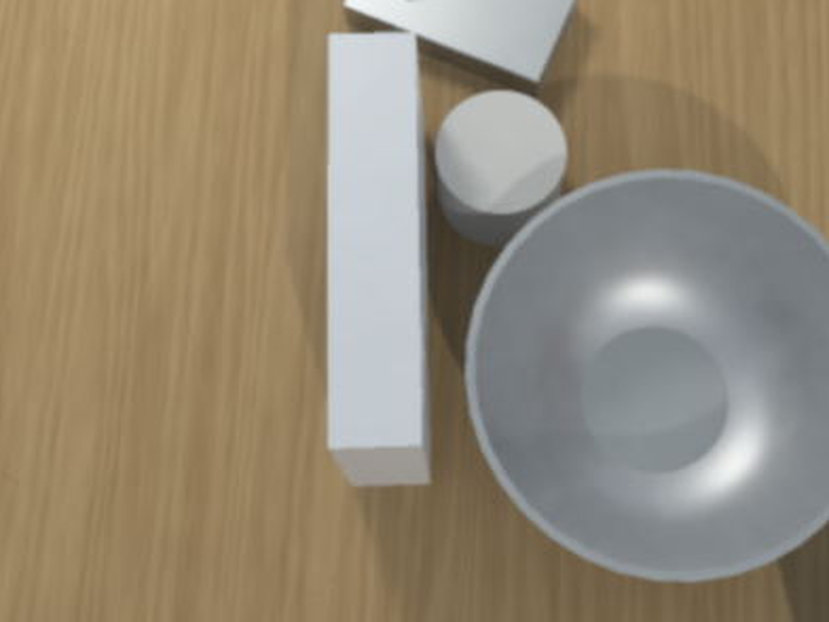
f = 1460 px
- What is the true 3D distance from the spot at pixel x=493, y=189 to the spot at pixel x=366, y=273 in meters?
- approx. 0.08 m
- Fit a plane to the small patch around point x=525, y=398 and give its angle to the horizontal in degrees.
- approx. 48°
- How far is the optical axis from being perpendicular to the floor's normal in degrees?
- approx. 76°
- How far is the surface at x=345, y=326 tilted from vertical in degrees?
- approx. 90°
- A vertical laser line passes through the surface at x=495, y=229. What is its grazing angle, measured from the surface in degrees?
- approx. 0°
